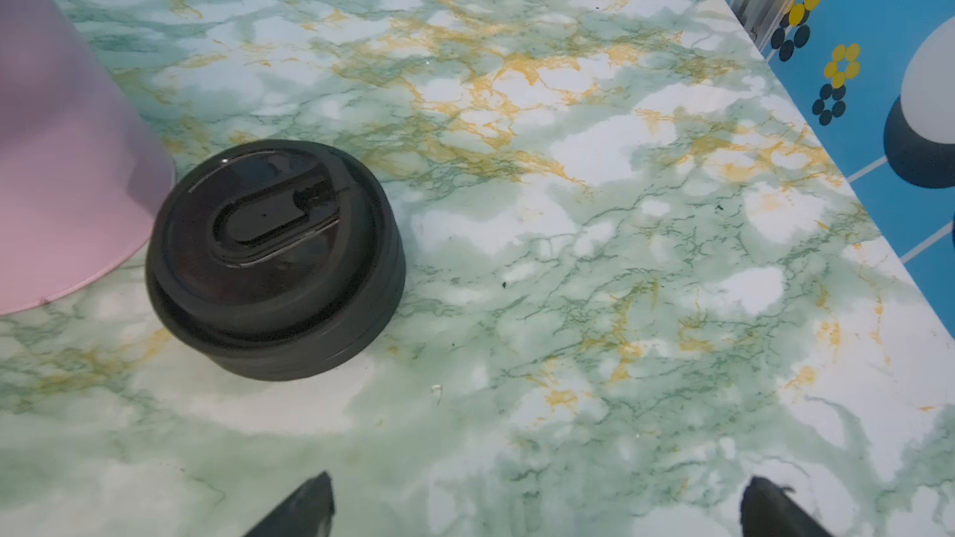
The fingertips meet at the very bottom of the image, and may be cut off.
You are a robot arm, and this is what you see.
The pink tumbler seen at (35, 170) sits 19.1 centimeters from the gripper's fingertips.
The remaining forward travel before the fingers are even with the black lid seen at (275, 255) is 7.2 centimeters.
Measured sideways from the fingers, the position of the black lid seen at (275, 255) is 9.0 centimeters left.
